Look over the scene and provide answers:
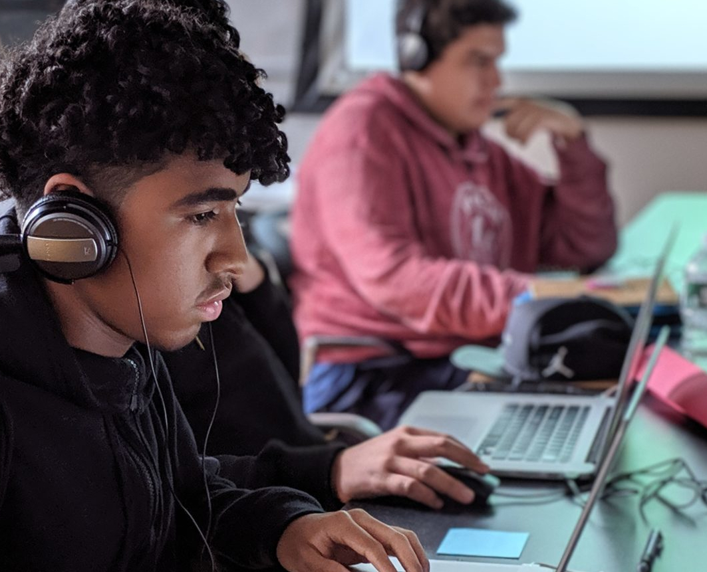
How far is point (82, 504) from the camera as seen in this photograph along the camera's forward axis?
2.67ft

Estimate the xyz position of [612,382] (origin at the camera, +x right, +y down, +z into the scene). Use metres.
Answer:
(0.35, 0.13, 1.55)

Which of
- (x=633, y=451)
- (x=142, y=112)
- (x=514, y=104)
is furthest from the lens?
(x=514, y=104)

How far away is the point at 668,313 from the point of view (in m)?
1.83

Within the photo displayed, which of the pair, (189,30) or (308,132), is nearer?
(189,30)

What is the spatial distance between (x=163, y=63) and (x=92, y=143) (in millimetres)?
72

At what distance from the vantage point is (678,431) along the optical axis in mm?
1373

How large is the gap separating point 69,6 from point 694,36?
3071mm

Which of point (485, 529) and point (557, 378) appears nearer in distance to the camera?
point (485, 529)

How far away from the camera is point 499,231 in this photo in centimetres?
235

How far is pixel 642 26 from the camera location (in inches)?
141

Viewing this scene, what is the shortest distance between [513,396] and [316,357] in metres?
0.70

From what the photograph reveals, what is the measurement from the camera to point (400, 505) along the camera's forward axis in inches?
43.9

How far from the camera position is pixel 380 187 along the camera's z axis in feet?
6.73

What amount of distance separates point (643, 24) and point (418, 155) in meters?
1.68

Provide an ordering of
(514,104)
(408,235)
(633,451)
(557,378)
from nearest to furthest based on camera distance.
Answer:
(633,451)
(557,378)
(408,235)
(514,104)

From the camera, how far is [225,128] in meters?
0.80

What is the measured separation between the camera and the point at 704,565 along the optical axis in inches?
39.3

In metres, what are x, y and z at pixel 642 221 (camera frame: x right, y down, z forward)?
(0.76, -0.17, 3.02)

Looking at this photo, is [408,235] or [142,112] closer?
[142,112]

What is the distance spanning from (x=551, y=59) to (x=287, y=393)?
8.52 ft

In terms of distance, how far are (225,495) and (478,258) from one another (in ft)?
4.47

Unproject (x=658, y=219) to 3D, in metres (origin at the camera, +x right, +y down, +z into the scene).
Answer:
(0.80, -0.18, 3.03)
